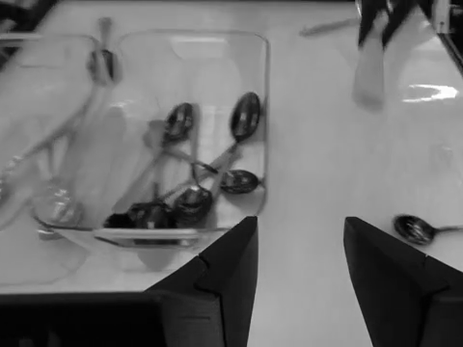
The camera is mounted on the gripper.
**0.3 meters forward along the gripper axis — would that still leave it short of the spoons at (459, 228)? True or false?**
false

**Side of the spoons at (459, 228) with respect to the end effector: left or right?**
right

